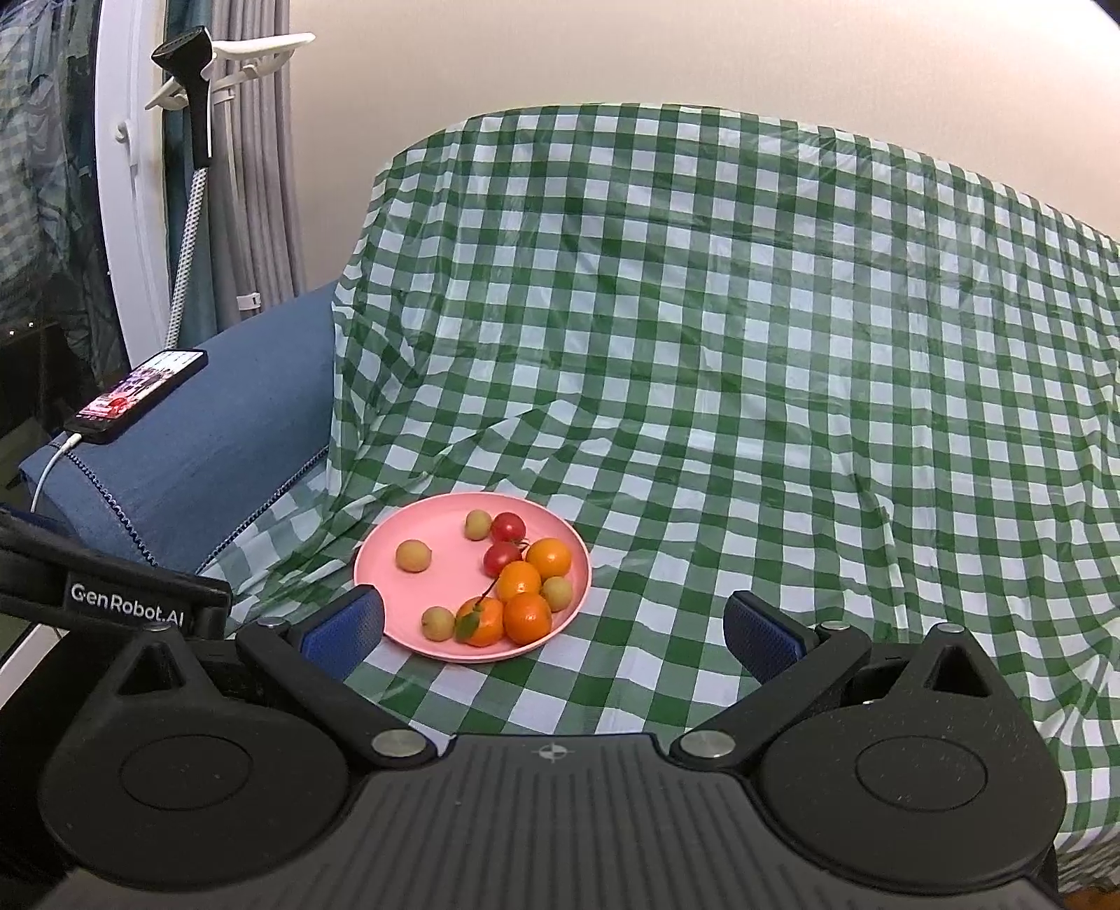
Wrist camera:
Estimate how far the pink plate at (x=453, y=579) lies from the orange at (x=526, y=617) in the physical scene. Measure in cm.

9.9 centimetres.

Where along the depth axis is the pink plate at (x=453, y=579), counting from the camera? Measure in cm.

44.2 centimetres.

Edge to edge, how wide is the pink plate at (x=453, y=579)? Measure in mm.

196 millimetres.

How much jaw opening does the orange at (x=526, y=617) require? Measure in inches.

1.4 inches.

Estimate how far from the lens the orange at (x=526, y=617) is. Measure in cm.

37.0 centimetres.

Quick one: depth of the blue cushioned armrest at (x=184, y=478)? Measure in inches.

14.1 inches.

